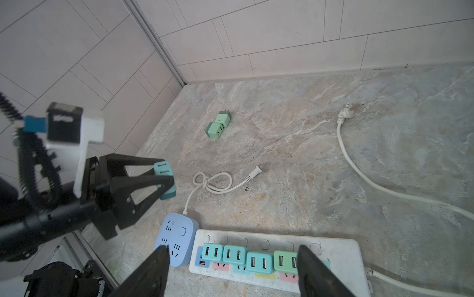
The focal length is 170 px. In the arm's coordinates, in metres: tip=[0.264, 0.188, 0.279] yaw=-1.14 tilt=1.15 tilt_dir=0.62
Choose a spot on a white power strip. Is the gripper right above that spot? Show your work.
White power strip: at (338, 253)
Where the gripper would land: (289, 280)
Offset right in the image ≈ 0.084 m
Offset up in the image ≈ 0.031 m
Image right, in the arm's axes = (cos(yaw), sin(yaw)) = (cos(-1.14), sin(-1.14)) = (0.418, -0.909)
Image up, in the arm's axes = (-sin(yaw), cos(yaw)) = (0.909, 0.418)
Move = offset right × image right + offset up × image up = 0.084 × (0.418, -0.909) + 0.031 × (0.909, 0.418) = (0.063, -0.063) m
Target = tip + move = (0.264, 0.188) + (0.063, -0.063) = (0.327, 0.125) m
Distance to move = √(0.063² + (-0.063)²) = 0.089 m
Lined up (within 0.02 m)? 0.089 ≥ 0.02, so no
